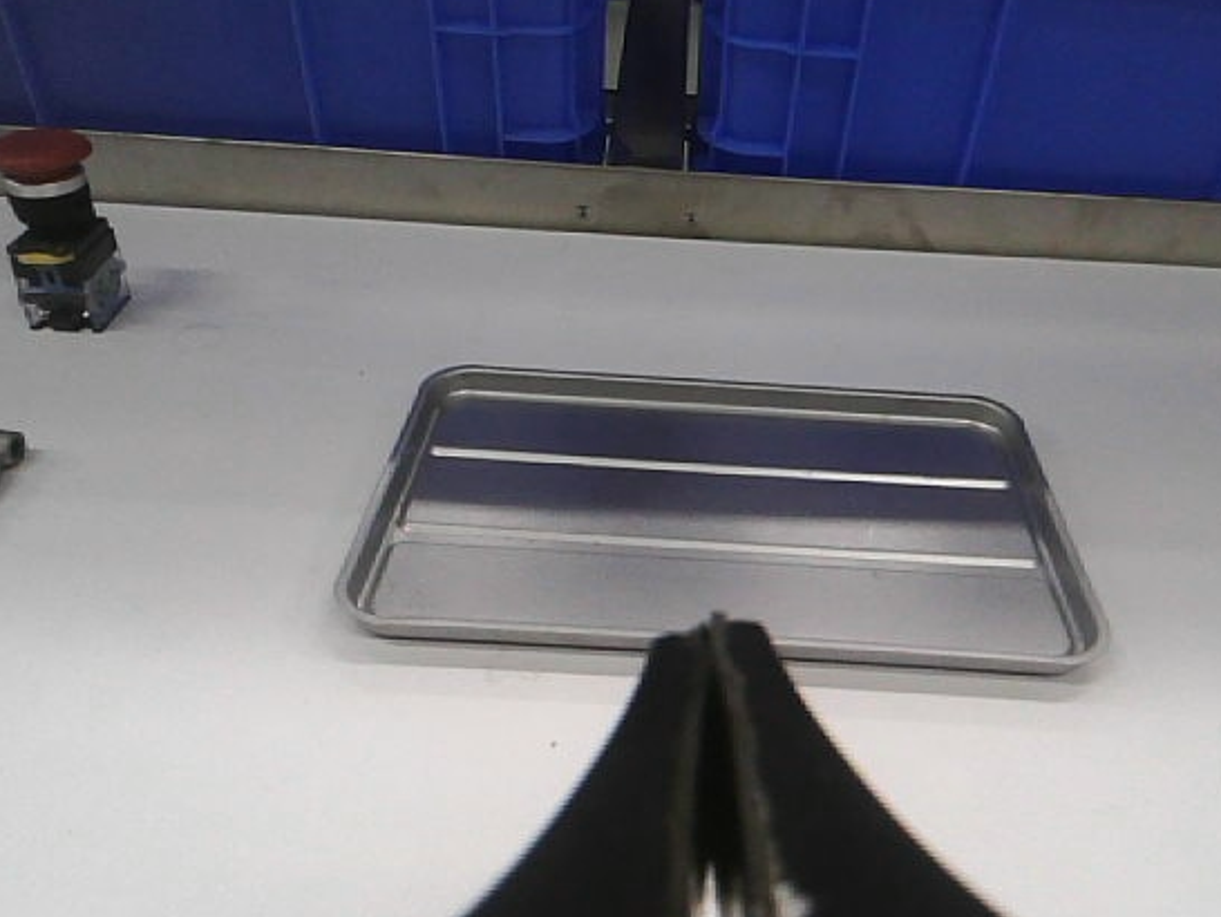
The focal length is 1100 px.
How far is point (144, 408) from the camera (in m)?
0.426
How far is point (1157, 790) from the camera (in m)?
0.305
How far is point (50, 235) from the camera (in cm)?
44.8
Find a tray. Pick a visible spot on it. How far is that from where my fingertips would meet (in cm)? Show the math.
Where the fingertips would meet: pixel (719, 713), depth: about 11.7 cm
Tray: pixel (555, 508), depth: about 38.6 cm
Forward = object depth - fingertip depth = 38.6 - 11.7 = 26.9 cm
Right of the fingertips: about -5.1 cm
Down from the fingertips: about 0.2 cm
Distance = sqrt(forward^2 + right^2 + down^2) = sqrt(26.9^2 + (-5.1)^2 + 0.2^2) = 27.4 cm
